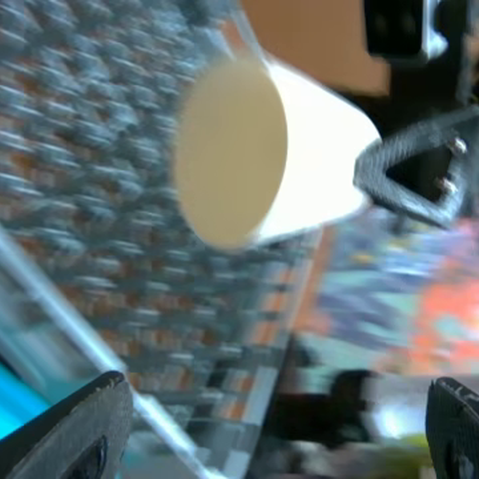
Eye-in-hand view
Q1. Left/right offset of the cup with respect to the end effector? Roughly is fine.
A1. 2 millimeters to the left

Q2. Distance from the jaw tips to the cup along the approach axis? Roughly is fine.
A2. approx. 88 millimeters

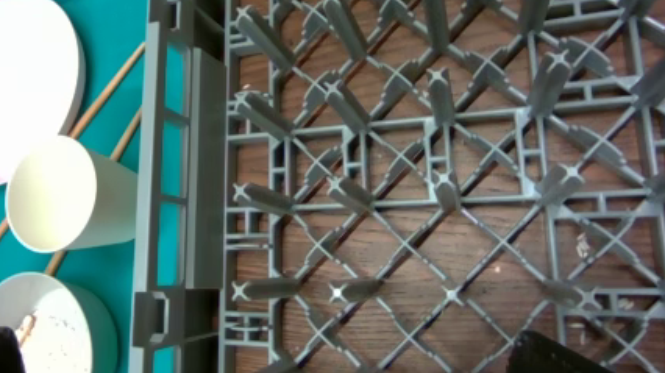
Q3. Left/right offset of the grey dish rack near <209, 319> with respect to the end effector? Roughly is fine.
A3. 38 millimeters to the left

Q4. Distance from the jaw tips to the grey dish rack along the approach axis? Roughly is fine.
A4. approx. 205 millimeters

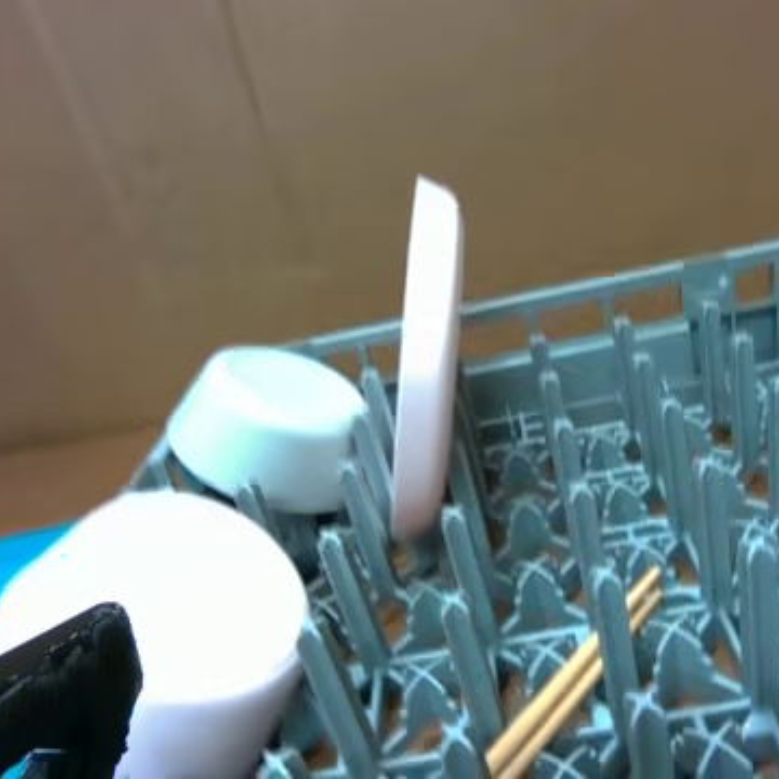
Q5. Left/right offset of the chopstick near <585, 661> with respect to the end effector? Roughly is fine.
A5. 46 millimeters to the right

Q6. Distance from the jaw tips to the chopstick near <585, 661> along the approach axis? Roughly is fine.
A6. approx. 140 millimeters

